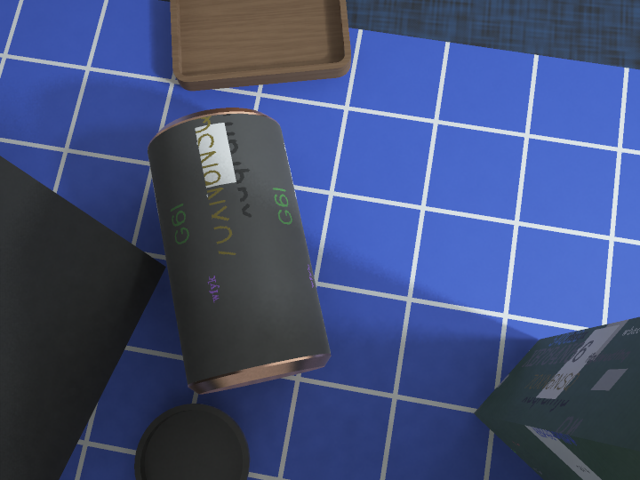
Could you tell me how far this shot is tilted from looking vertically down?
12 deg

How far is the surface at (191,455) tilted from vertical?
90 deg

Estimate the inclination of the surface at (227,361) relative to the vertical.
74 deg

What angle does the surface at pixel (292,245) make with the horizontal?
54 deg

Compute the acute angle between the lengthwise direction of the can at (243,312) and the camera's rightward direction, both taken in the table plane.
78 deg

